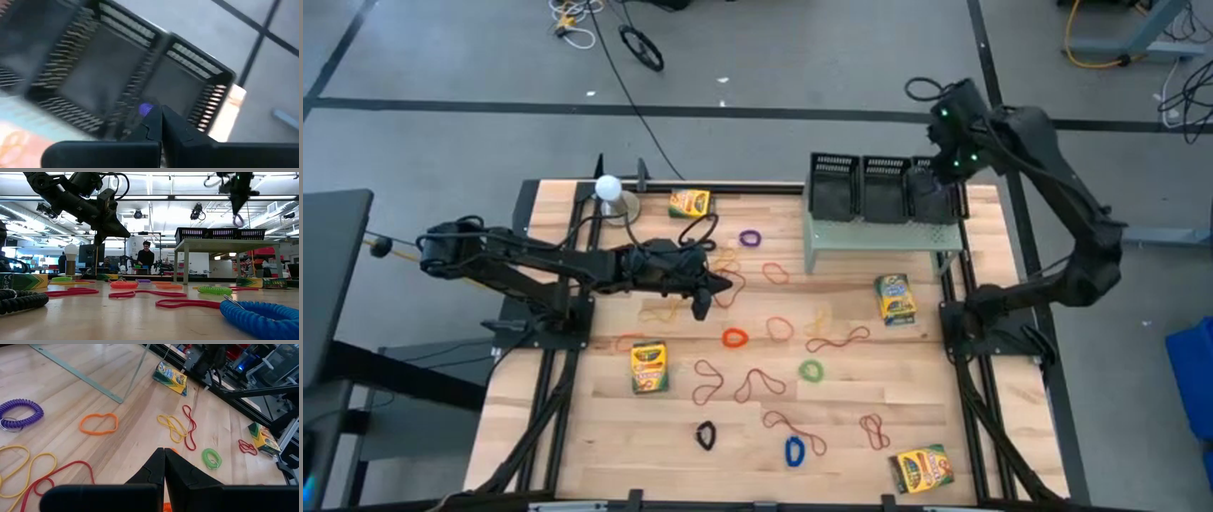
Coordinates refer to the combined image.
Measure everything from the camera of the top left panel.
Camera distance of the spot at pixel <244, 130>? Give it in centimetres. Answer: 131.0 cm
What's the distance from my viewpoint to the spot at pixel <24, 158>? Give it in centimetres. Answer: 33.8 cm
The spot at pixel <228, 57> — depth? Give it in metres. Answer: 1.328 m
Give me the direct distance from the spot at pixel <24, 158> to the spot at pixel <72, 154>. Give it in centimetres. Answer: 42.7 cm
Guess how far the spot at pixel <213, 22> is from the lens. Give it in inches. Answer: 52.2 in
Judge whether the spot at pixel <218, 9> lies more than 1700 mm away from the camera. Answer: nope
